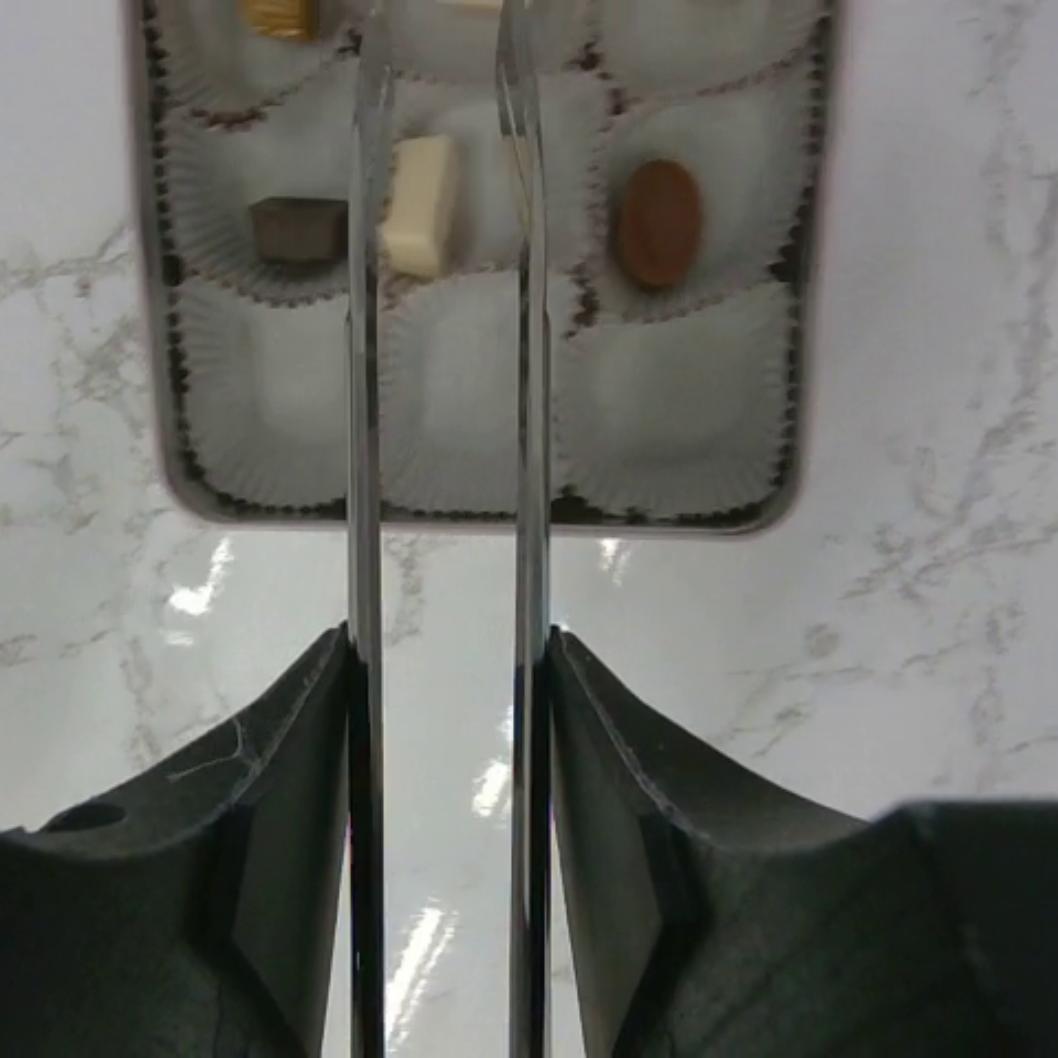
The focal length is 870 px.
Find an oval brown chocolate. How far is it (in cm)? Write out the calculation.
Location: (662, 203)
Endpoints: (660, 159), (660, 287)
Apparent span = 287 - 159 = 128 px
Physical span: about 3.7 cm
Depth = focal length * physical span / apparent span = 870 * 3.7 / 128 = 25.1 cm
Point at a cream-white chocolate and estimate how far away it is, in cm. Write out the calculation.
Location: (415, 230)
Endpoints: (409, 275), (431, 138)
Apparent span = sqrt((431 - 409)^2 + (275 - 138)^2) = 139 px
Physical span: about 3.9 cm
Depth = focal length * physical span / apparent span = 870 * 3.9 / 139 = 24.4 cm
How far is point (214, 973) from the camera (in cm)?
6.3
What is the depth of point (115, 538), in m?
0.311
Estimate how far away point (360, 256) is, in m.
0.250
